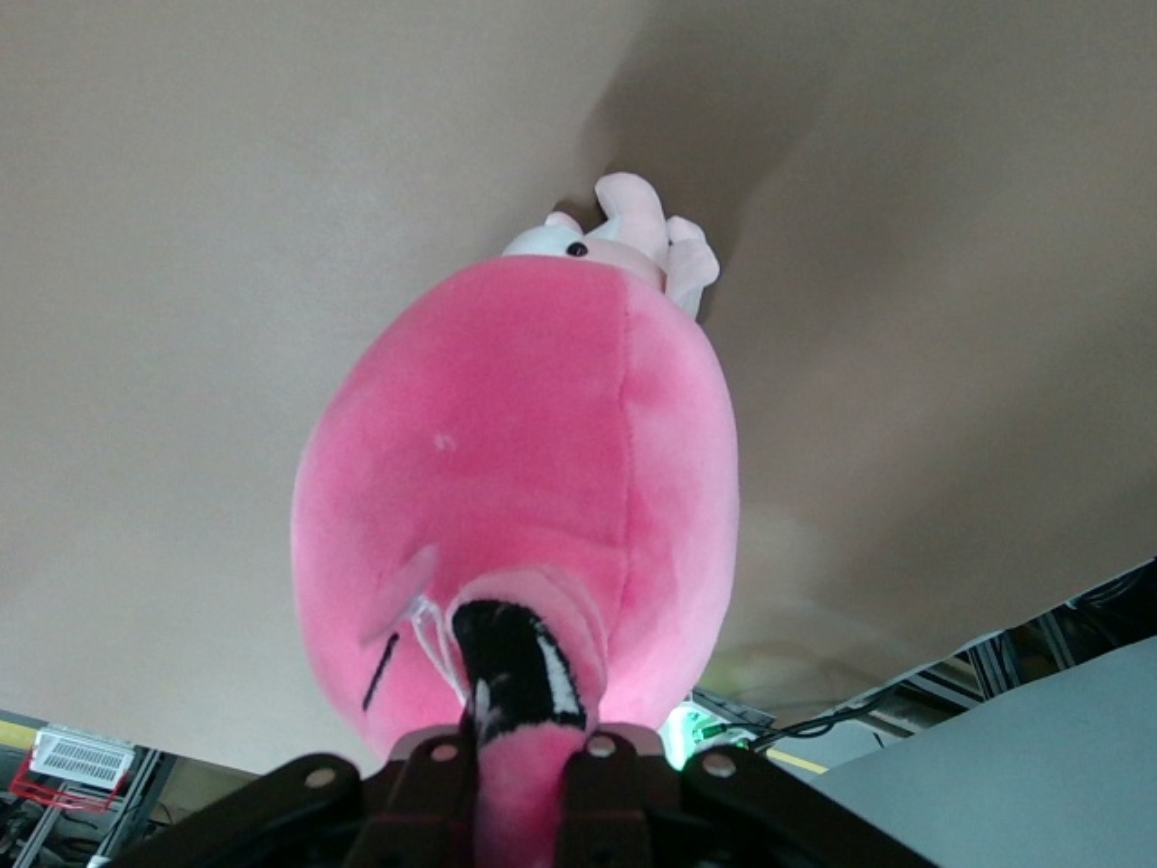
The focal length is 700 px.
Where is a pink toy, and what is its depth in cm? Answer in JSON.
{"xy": [516, 498], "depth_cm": 15.5}
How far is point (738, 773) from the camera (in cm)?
10.7
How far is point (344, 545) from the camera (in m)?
0.17
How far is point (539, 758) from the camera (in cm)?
11.0
